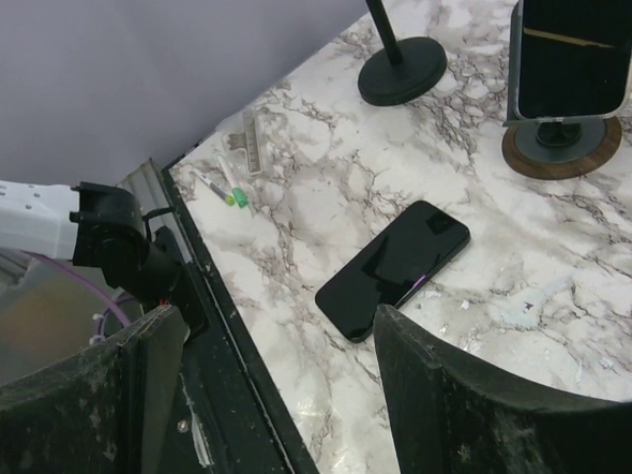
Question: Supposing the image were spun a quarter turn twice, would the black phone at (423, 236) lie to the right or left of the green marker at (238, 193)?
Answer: left

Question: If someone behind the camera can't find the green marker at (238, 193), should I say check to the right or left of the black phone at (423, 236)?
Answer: left

